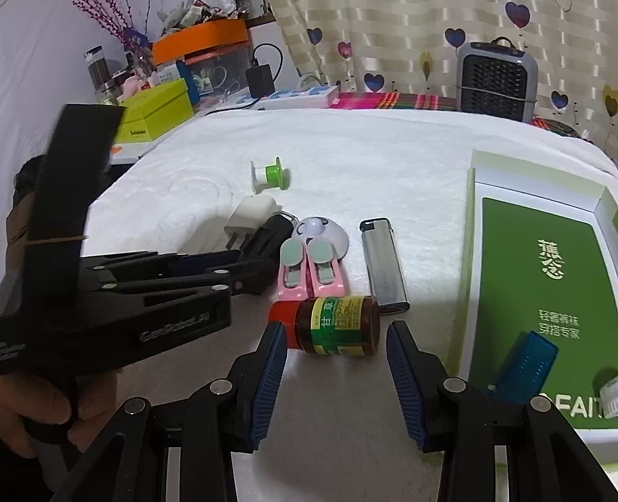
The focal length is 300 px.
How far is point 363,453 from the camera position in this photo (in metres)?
0.12

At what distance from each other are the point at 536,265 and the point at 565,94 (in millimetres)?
643

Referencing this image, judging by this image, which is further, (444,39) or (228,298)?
(444,39)

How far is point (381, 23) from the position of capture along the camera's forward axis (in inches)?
20.21

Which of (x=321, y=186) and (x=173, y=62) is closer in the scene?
(x=321, y=186)

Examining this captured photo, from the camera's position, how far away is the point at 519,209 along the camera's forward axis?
0.21m

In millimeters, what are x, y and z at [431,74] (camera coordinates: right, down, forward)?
(271, -408, 552)

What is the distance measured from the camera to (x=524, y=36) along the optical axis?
395 millimetres

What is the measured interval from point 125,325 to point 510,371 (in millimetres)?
171

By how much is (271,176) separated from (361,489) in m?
0.27

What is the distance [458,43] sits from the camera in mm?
452

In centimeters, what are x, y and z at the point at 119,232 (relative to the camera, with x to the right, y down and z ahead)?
(-22.6, -2.2, 30.2)

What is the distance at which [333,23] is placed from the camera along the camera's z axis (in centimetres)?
58.7

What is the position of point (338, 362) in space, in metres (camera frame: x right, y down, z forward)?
(0.016, 0.062, 0.156)

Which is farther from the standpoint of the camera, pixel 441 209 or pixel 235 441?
pixel 441 209

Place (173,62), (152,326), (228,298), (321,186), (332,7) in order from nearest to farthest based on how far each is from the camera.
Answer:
(152,326), (228,298), (321,186), (332,7), (173,62)

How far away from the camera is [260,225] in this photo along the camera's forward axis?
235 millimetres

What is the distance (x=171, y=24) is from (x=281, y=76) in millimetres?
414

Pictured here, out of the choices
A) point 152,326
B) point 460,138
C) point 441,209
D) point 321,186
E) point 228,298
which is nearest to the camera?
point 152,326

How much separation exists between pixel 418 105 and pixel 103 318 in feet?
1.74

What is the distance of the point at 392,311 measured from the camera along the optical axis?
0.17m

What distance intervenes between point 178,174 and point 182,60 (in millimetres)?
569

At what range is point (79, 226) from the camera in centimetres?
8.3
